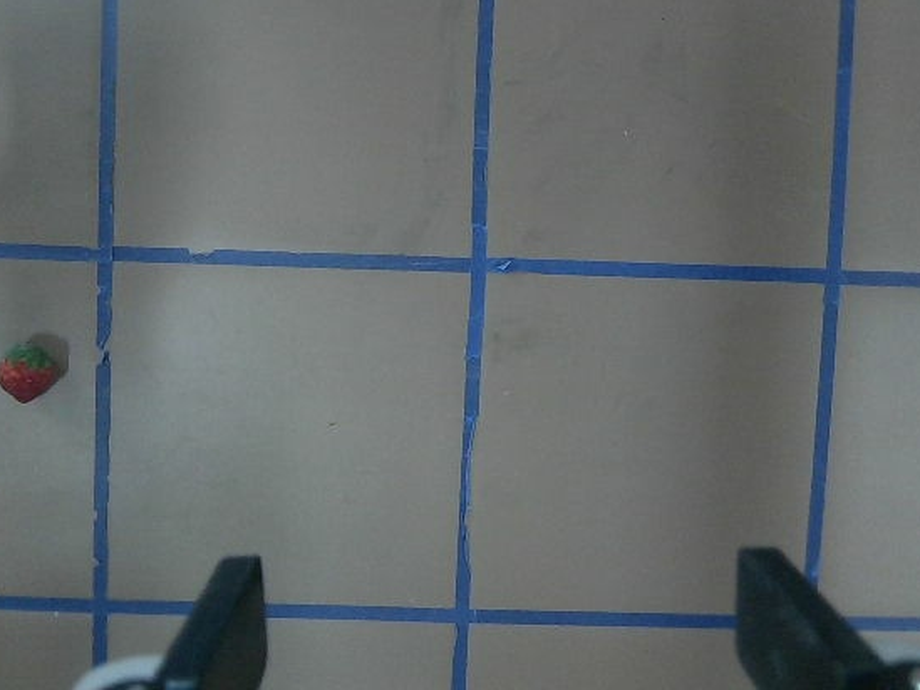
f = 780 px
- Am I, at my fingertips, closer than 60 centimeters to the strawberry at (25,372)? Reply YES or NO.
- YES
